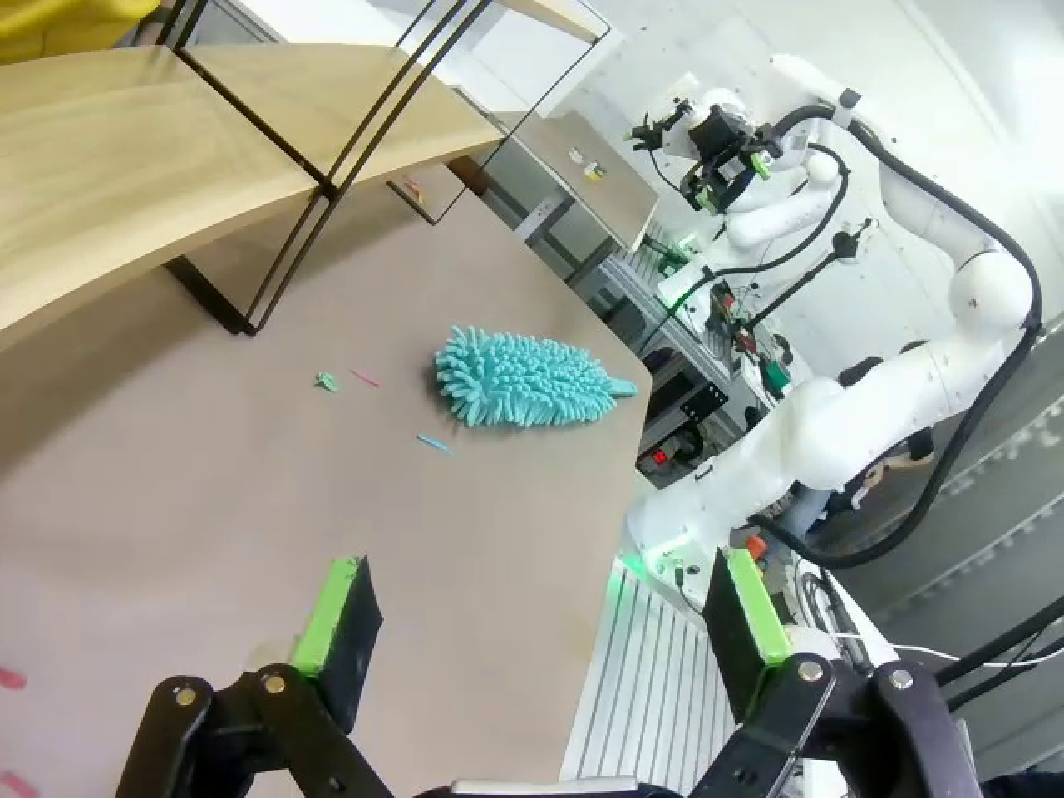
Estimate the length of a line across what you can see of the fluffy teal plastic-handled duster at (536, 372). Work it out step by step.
True span: about 10.1 cm
Endpoints: (536, 339), (536, 424)
Apparent span = 424 - 339 = 85 px
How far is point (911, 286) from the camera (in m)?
2.833
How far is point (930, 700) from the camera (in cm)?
7.9
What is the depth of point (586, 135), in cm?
234.4
